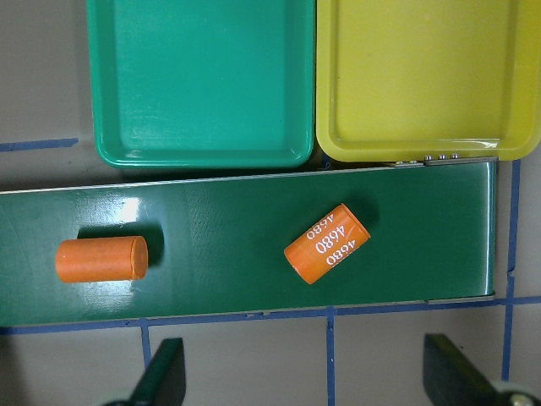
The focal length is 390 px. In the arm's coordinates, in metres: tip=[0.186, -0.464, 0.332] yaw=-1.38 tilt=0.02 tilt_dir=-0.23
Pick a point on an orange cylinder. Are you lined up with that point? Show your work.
Orange cylinder: at (330, 241)
Going straight down, the gripper lands at: (282, 232)
Offset right in the image ≈ 0.048 m
Offset up in the image ≈ -0.005 m
Image right, in the arm's axes = (cos(yaw), sin(yaw)) = (cos(-1.38), sin(-1.38)) = (0.190, -0.982)
Image up, in the arm's axes = (-sin(yaw), cos(yaw)) = (0.982, 0.190)
Move = offset right × image right + offset up × image up = 0.048 × (0.190, -0.982) + (-0.005) × (0.982, 0.190) = (0.004, -0.048) m
New position = tip + move = (0.186, -0.464) + (0.004, -0.048) = (0.190, -0.512) m
Distance to move = √(0.004² + (-0.048)²) = 0.048 m
Lined up (within 0.02 m)? 0.048 ≥ 0.02, so no
